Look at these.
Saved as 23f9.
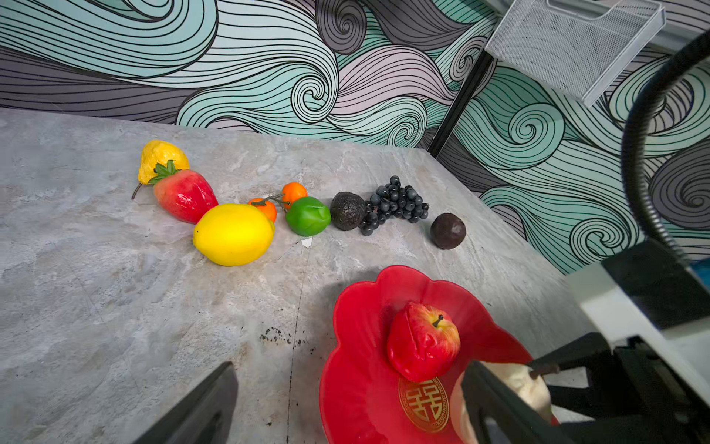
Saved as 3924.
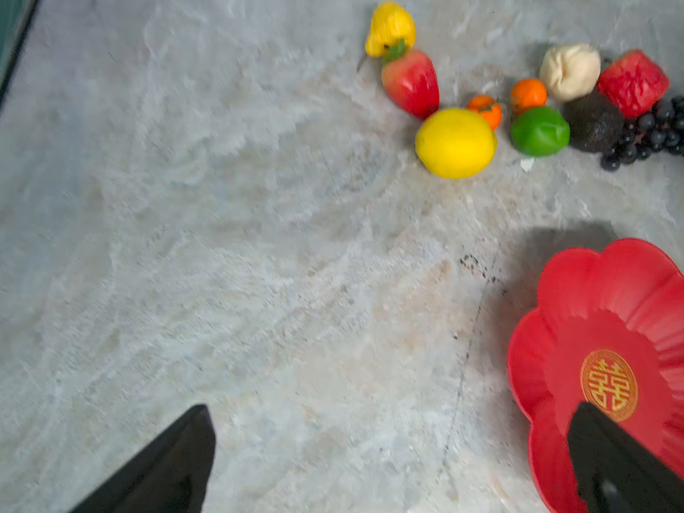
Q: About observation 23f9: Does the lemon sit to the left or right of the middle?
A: left
